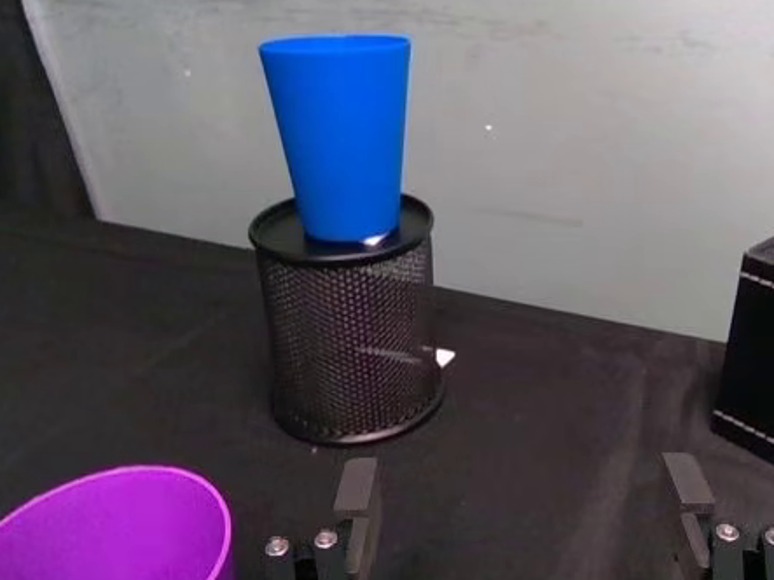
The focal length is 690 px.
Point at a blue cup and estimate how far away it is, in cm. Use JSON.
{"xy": [336, 86], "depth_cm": 26.5}
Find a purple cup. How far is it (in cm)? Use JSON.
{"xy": [103, 579], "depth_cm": 18.7}
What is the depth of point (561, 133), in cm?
67.5
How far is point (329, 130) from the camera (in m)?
0.273
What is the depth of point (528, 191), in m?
0.715
